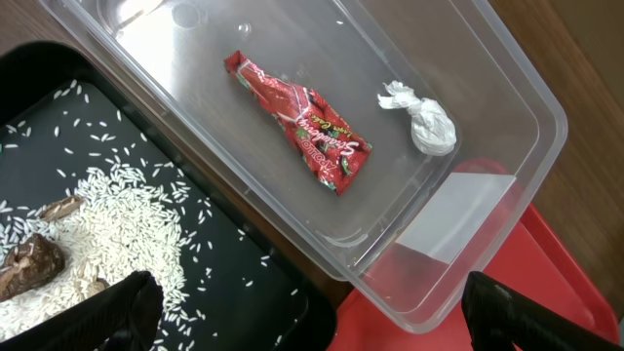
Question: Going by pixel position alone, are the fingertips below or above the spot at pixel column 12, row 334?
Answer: The fingertips appear above the spot at pixel column 12, row 334 in the photo.

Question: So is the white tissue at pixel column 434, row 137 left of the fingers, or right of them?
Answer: From the hand's current position, the white tissue at pixel column 434, row 137 is to the right.

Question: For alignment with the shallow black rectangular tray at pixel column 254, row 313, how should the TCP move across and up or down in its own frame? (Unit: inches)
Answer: To center the shallow black rectangular tray at pixel column 254, row 313 on the tool axis, the gripper moves 1.8 inches left and 5.3 inches down.

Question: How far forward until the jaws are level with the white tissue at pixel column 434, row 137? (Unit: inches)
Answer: The approach depth from the fingertips to the white tissue at pixel column 434, row 137 is about 7.3 inches.

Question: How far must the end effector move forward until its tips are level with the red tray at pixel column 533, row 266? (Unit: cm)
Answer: For the fingertips to be even with the red tray at pixel column 533, row 266, the arm must advance 18.9 centimeters.

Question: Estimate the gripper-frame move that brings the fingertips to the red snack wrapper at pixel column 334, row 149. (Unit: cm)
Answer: The hand-frame displacement from the fingertips to the red snack wrapper at pixel column 334, row 149 is 1.9 centimeters right, 2.3 centimeters down and 17.3 centimeters forward.

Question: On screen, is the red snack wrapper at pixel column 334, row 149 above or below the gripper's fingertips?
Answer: The red snack wrapper at pixel column 334, row 149 appears above the gripper's fingertips in the photo.

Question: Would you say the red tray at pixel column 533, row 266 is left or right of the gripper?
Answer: From the hand's current position, the red tray at pixel column 533, row 266 is to the right.

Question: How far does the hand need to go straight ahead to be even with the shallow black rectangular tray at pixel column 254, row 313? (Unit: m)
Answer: The along-axis distance from the fingertips to the shallow black rectangular tray at pixel column 254, row 313 works out to 0.104 meters.

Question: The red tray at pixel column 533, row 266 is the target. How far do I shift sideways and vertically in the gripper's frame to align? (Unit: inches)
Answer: In gripper coordinates, pointing the fingers straight at the red tray at pixel column 533, row 266 calls for a shift of 9.4 inches right and 6.4 inches down.

